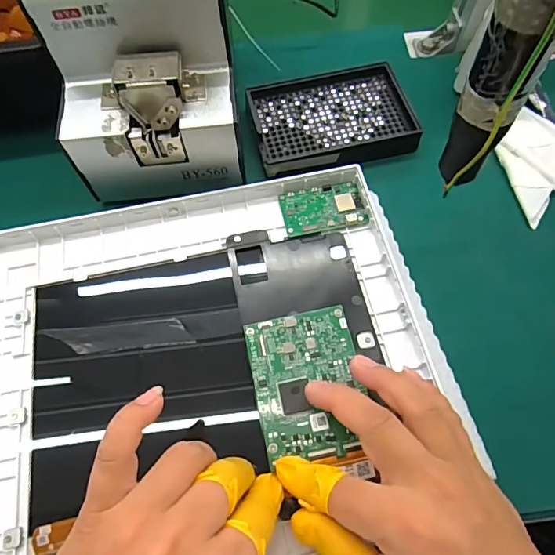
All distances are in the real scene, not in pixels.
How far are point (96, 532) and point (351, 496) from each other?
0.386ft

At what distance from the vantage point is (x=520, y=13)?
0.613ft

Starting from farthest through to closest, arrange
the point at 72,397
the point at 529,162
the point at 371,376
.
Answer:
the point at 72,397, the point at 529,162, the point at 371,376

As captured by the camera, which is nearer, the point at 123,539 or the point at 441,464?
the point at 123,539

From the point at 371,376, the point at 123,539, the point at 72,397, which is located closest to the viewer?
the point at 123,539

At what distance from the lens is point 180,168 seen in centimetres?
34.0

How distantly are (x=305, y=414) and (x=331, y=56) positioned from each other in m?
0.360

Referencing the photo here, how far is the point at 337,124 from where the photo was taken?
0.389 meters

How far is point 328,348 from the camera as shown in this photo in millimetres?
292

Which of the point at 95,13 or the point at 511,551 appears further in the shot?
the point at 95,13

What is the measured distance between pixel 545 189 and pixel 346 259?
18.4 cm

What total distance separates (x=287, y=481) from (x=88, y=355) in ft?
3.393

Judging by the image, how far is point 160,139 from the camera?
31.2cm

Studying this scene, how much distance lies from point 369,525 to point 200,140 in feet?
0.855

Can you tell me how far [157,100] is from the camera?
298mm

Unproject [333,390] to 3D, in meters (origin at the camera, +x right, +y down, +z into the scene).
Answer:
(0.032, 0.065, 0.250)

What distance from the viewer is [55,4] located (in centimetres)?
27.2

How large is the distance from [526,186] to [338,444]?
0.265 metres

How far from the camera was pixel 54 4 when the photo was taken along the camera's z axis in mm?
272

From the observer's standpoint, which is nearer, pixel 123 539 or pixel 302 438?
pixel 123 539

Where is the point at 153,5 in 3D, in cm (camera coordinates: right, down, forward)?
(-8.1, -17.8, 28.6)

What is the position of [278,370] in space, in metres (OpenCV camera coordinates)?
(0.001, 0.061, 0.286)

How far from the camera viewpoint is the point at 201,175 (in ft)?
1.142
